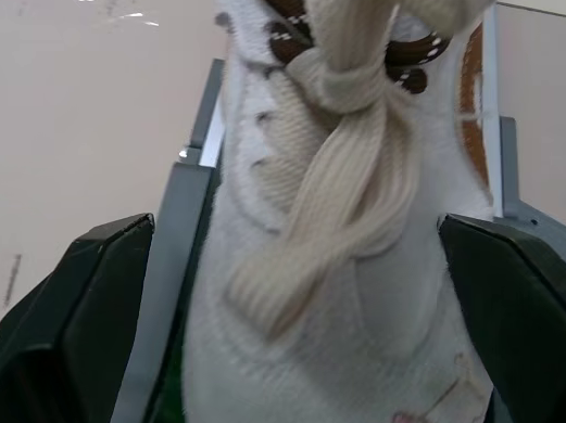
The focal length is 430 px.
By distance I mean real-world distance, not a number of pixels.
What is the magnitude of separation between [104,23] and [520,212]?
23.6 cm

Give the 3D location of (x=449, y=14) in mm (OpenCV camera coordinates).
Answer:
(23, -28, 61)

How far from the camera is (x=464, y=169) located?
117 millimetres

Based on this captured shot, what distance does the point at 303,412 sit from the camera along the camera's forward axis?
0.08 m

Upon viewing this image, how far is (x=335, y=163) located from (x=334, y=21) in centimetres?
2.6

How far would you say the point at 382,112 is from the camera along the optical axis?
81 millimetres

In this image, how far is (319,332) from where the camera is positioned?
8.2 cm

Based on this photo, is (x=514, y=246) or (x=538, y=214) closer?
(x=514, y=246)

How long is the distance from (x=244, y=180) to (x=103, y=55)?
183mm

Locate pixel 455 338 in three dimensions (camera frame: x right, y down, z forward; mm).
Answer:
(37, 27, 92)

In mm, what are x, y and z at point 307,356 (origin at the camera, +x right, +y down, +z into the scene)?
(5, 27, 81)

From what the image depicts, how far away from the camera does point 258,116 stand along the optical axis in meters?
0.10

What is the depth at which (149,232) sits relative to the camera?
91 millimetres

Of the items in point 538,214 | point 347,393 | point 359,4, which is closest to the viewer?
point 359,4

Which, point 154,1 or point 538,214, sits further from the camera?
point 154,1

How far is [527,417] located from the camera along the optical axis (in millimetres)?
73

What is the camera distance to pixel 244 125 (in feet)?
0.32

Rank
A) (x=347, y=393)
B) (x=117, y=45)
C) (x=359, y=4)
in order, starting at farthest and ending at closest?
(x=117, y=45) → (x=347, y=393) → (x=359, y=4)

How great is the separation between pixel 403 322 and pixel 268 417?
33mm

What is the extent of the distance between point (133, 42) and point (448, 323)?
222 millimetres

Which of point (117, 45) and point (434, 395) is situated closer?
point (434, 395)

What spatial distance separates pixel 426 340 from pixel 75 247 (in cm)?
7.2

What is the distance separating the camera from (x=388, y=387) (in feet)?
0.29
